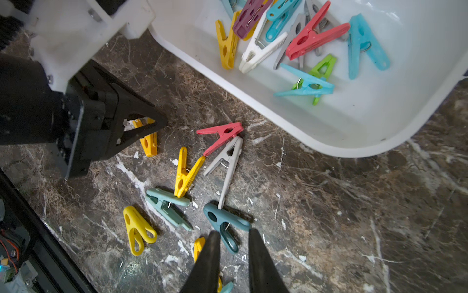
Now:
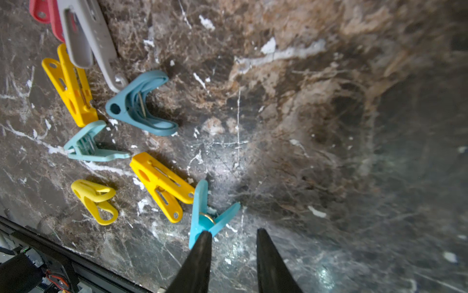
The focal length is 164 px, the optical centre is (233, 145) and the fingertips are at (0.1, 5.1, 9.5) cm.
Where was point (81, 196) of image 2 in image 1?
[131, 225]
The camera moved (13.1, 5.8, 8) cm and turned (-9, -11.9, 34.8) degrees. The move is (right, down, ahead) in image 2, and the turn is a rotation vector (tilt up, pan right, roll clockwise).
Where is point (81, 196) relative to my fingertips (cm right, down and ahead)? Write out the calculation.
Match in image 1: (131, 225)
Lens distortion: small
Without the rotation = (131, 225) rotated by (9, 11.9, -34.8) degrees = (223, 220)
Disparity in x = 223 - 81 = 142 px
Pixels from centre = 223 - 233 = -10 px
Depth = (focal length × move right - pixels from centre × move ahead) / disparity = (164 × 13.1 - (-10) × 8) / 142 = (2148.4 - (-80)) / 142 = 2228.4 / 142 = 15.7 cm
Right of the camera ≈ -14.6 cm
Down from the camera ≈ 4.5 cm
From the fingertips = (right, down, depth) - fingertips = (-14.6, 4.5, 15.7) - (0.1, 5.1, 9.5) = (-14.7, -0.6, 6.2) cm
If I closed now, would that point be between the fingertips? no
